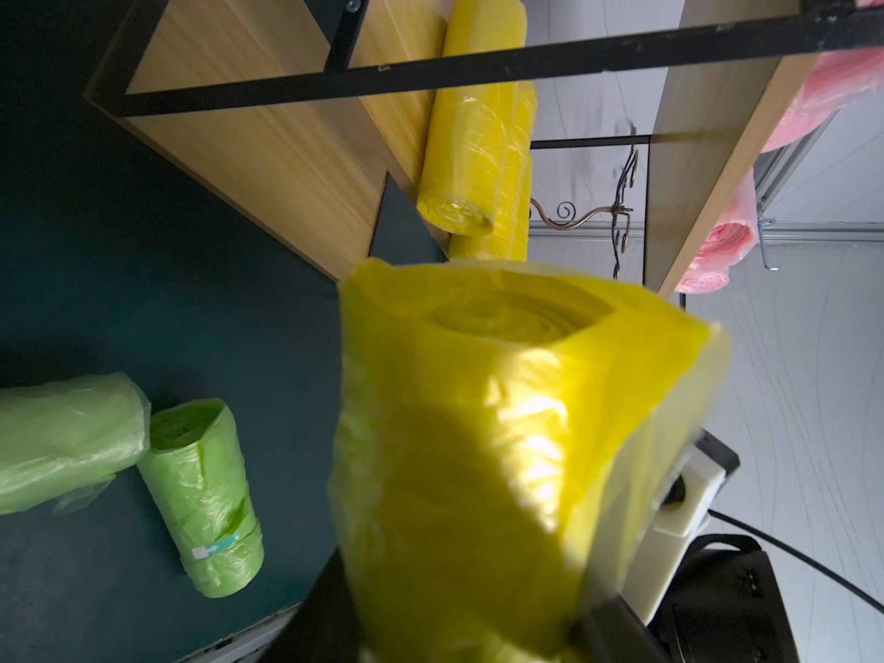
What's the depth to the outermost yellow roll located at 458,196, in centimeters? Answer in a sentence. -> In this image, the depth of the outermost yellow roll located at 458,196 is roughly 21 centimeters.
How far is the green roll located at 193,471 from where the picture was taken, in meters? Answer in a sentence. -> The green roll located at 193,471 lies at roughly 0.24 meters from the camera.
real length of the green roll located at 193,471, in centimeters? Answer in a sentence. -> Measured along its longest side, the green roll located at 193,471 is about 13 centimeters.
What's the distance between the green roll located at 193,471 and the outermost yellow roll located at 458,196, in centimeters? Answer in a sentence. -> Between the green roll located at 193,471 and the outermost yellow roll located at 458,196, the distance is 23 centimeters.
